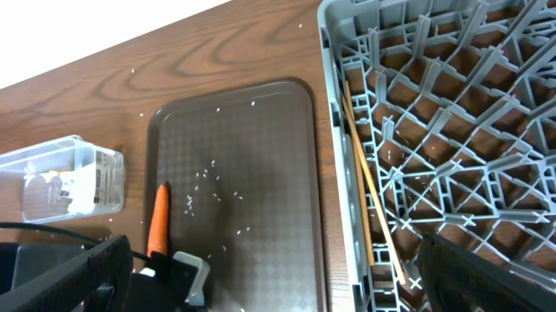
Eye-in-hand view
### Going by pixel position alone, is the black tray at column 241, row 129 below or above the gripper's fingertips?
above

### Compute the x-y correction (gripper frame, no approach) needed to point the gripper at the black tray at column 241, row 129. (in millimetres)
left 56mm, then down 80mm

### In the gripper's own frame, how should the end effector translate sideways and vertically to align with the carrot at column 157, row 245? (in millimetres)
left 186mm, then down 243mm

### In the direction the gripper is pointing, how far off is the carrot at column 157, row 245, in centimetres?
~26.8cm

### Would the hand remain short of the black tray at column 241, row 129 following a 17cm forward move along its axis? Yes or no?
yes

